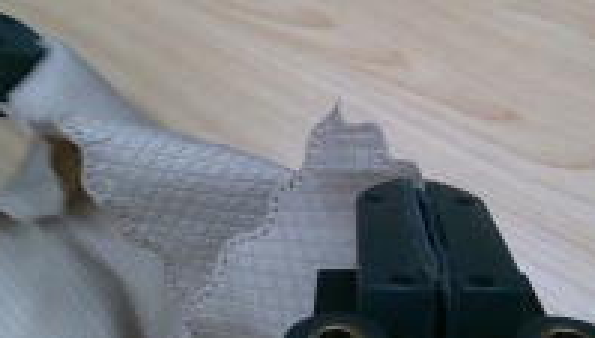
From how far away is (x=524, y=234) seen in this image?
0.19m

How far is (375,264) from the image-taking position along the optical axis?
80 millimetres

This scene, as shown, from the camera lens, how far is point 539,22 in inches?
9.70

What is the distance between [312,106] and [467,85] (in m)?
0.06

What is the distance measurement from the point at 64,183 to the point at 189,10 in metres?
0.10

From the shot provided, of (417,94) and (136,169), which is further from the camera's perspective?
(417,94)

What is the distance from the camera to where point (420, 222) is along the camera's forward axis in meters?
0.09

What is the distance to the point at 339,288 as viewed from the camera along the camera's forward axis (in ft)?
0.29

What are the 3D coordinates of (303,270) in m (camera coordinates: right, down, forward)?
(0.001, 0.020, 0.127)

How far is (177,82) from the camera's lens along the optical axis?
25.4cm

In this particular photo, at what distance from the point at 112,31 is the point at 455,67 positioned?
0.14m

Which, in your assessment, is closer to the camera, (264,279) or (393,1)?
(264,279)

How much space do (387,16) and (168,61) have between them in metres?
0.09

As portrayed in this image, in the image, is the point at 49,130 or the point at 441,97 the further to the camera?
the point at 441,97

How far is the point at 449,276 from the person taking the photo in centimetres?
7.9

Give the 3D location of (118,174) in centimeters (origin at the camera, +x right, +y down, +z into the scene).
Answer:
(-4.2, 0.2, 15.9)

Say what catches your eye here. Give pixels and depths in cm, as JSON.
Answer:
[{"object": "cloth", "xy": [177, 216], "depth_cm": 15.4}]

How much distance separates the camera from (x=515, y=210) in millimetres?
194
